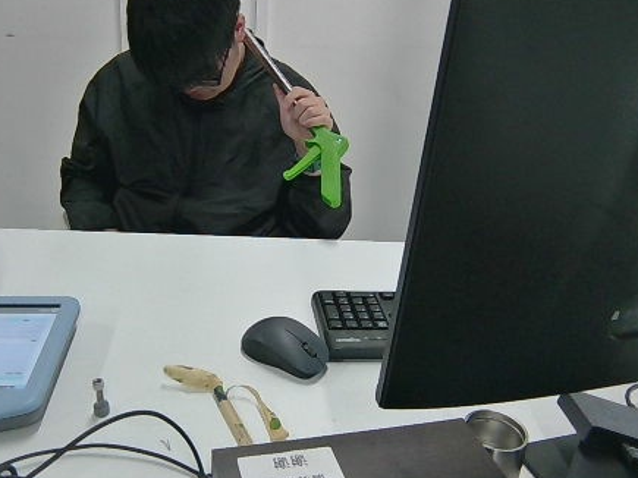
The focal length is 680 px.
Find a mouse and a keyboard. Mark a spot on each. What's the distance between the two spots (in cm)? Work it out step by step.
Mouse: at (279, 342), depth ≈ 77.1 cm
Keyboard: at (354, 320), depth ≈ 83.8 cm
Offset across the image ≈ 9.5 cm
Depth offset = 83.8 - 77.1 = 6.7 cm
Distance = √(offset across the image² + depth offset²) = √(9.5² + 6.7²) = 11.6 cm
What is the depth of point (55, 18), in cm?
211.9
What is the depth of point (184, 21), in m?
1.149
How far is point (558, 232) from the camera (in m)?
0.453
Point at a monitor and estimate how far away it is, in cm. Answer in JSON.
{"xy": [572, 195], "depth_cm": 44.1}
